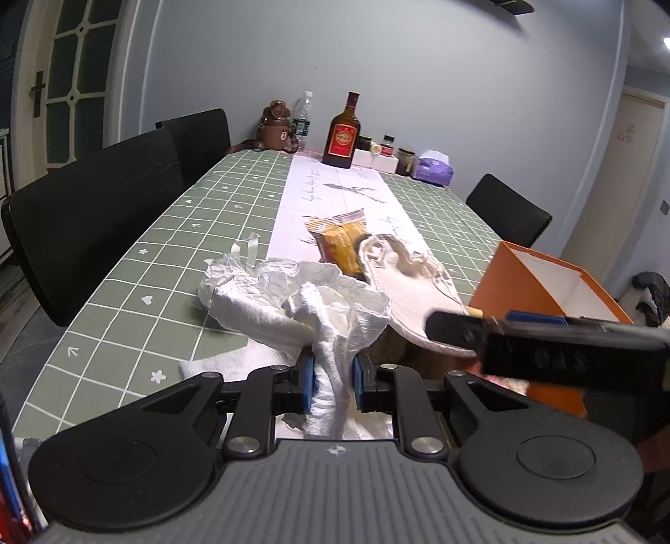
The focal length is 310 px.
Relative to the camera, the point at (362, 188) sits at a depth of 81.0 cm.
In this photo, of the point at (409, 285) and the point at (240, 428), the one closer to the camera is the point at (240, 428).
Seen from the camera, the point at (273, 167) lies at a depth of 81.3 cm.
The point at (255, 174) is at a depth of 72.9 cm.
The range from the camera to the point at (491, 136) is 108.8 cm.
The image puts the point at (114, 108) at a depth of 87.6 cm.
